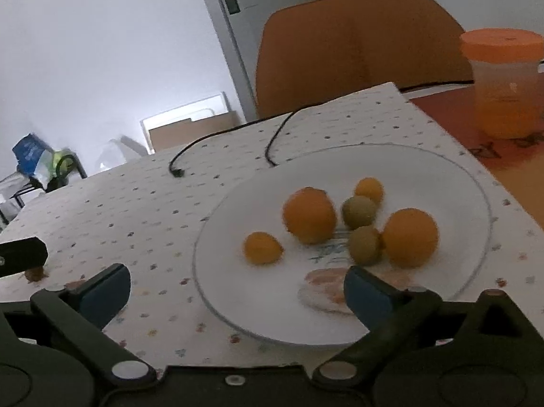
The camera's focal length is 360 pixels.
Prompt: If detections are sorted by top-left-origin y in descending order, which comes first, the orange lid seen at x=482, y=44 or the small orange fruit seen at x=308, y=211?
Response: the small orange fruit

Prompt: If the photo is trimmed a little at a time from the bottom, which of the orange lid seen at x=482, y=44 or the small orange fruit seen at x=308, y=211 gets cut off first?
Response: the small orange fruit

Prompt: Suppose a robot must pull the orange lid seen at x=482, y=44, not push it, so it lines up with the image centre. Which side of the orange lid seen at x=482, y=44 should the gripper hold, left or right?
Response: left

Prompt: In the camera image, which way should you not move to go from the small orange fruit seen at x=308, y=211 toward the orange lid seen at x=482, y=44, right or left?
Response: left

